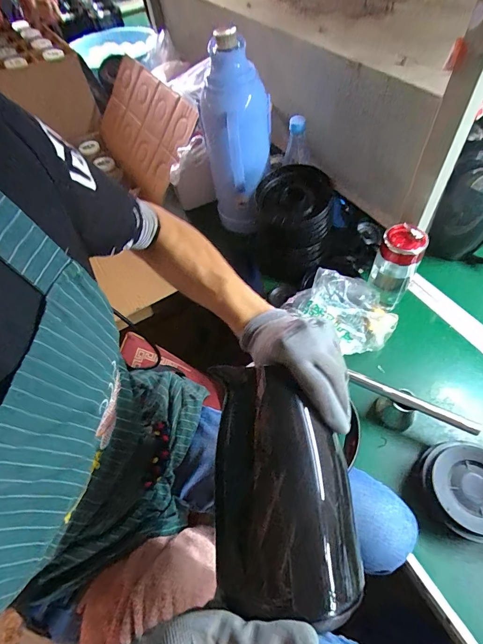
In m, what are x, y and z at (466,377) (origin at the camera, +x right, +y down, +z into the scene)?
(0.395, 0.097, 0.606)

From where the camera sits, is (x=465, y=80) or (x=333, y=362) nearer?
(x=333, y=362)

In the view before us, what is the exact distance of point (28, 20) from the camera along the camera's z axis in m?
1.086

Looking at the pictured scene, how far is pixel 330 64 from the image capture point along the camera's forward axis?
0.614 metres

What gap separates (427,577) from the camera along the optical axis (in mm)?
444

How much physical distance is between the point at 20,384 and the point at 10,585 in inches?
5.95

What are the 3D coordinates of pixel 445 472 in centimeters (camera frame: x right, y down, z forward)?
(28.2, 20.8, 47.8)

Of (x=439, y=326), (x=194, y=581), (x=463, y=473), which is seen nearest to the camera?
(x=194, y=581)

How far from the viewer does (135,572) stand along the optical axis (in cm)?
41.4

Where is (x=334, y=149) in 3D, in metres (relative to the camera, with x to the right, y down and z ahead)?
(0.233, -0.432, 0.867)

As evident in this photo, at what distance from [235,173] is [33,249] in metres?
0.526

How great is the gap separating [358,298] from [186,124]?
522mm

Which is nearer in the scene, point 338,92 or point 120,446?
point 120,446

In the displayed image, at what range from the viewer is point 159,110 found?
83.2 centimetres

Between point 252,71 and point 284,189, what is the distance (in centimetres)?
19.7

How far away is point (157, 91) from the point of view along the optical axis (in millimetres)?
832

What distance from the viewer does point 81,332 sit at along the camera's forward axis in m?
0.287

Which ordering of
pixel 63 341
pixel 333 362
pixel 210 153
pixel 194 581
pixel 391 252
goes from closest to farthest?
1. pixel 63 341
2. pixel 333 362
3. pixel 194 581
4. pixel 391 252
5. pixel 210 153

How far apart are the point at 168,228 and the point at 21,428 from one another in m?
0.265

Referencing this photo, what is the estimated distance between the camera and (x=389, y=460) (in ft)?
1.751

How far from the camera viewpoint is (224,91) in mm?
612

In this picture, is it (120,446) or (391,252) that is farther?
(391,252)

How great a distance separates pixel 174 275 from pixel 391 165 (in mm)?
682
